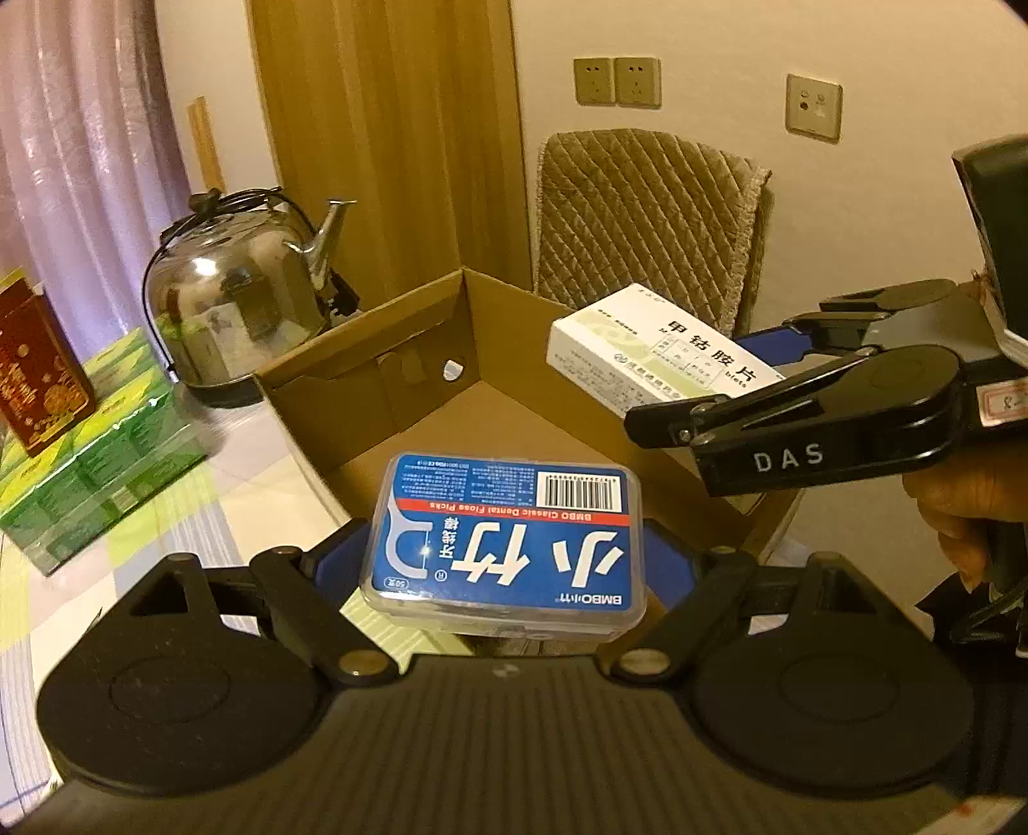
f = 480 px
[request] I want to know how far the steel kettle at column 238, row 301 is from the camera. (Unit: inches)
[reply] 19
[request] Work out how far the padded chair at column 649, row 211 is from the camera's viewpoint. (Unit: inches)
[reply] 28
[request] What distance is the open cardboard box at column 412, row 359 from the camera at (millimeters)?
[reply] 427
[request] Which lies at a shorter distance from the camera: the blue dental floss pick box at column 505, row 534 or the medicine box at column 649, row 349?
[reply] blue dental floss pick box
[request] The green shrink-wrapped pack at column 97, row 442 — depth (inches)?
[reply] 13
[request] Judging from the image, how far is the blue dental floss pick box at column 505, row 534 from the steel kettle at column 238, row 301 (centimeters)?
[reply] 49
